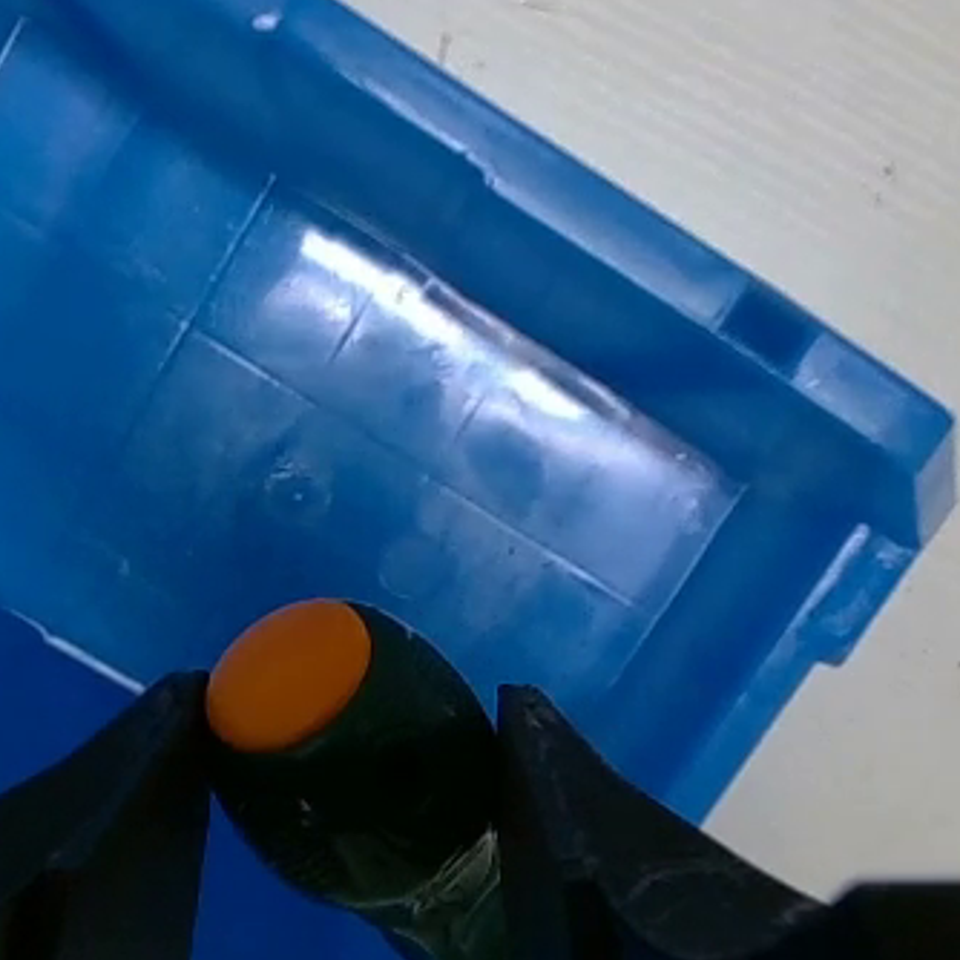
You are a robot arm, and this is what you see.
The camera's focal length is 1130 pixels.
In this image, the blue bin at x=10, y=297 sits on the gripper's left.
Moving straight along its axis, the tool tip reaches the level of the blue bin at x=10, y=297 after 0.14 metres.
